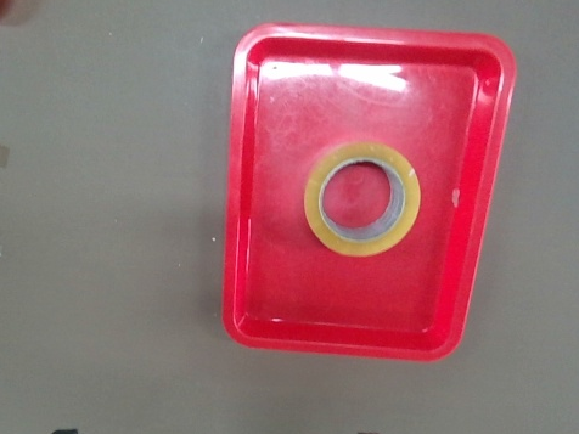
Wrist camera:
Claim one: the tape at pixel (354,241) is longer than the plain red tray at pixel (316,88). Claim two: the tape at pixel (354,241) is shorter than the plain red tray at pixel (316,88). Which one can be rejected, claim one or claim two?
Answer:
claim one
In a largest-first ranking, would it be wrong to place the plain red tray at pixel (316,88) ahead of the tape at pixel (354,241)?
Answer:
no
